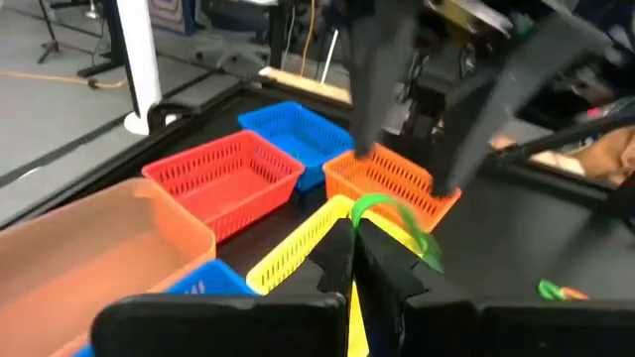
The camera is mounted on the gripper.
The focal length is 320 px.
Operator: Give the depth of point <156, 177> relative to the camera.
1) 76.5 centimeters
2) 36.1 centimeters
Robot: 2) 36.1 centimeters
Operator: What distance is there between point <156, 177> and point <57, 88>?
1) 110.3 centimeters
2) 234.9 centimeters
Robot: 2) 234.9 centimeters
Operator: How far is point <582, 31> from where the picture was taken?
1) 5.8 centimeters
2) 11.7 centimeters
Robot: 2) 11.7 centimeters
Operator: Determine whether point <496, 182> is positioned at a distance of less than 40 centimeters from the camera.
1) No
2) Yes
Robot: 1) No
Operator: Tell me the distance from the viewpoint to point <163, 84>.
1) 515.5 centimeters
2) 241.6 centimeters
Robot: 2) 241.6 centimeters
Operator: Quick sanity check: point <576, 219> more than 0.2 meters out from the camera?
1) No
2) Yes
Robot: 2) Yes
